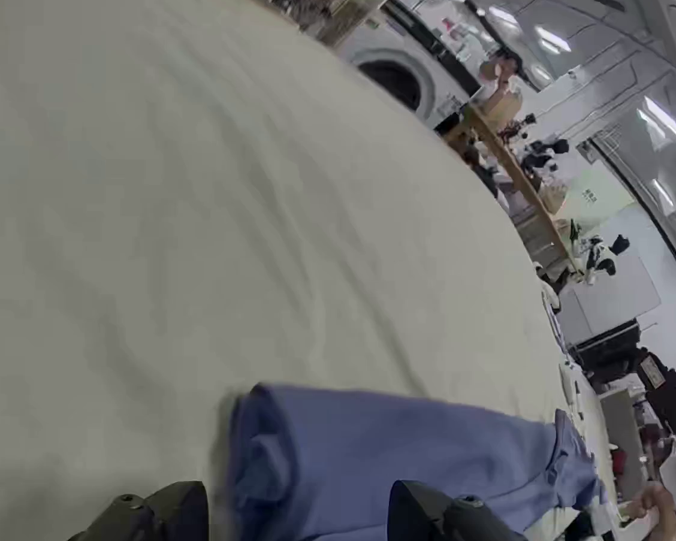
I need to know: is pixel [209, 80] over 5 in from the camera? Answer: yes
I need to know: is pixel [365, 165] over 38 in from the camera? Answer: no
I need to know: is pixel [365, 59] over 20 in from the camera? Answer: yes
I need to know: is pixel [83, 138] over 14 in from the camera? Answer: no
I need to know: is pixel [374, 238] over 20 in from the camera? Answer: no
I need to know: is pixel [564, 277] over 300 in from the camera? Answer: no
